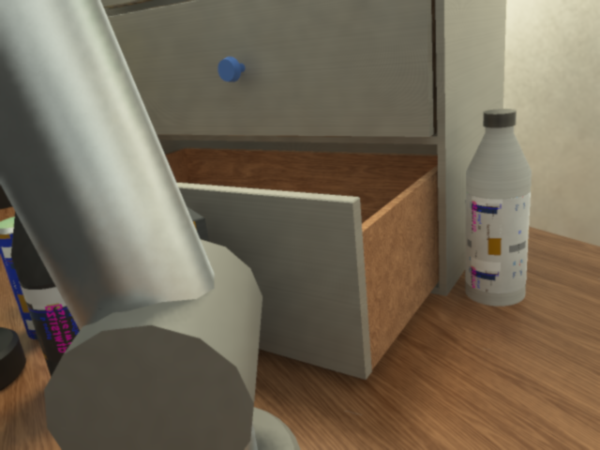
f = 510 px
Input: is the camera less than 79 cm away from the bottle at (497, 214)
A: Yes
B: No
Output: A: Yes
Input: In this photo, does the point at (431, 363) lie less than 110 cm from the point the shot was taken from?
A: Yes
B: No
Output: A: Yes
Input: Which sits in front relative to the camera, the point at (262, 182) or the point at (187, 237)?
A: the point at (262, 182)
B: the point at (187, 237)
Output: B: the point at (187, 237)
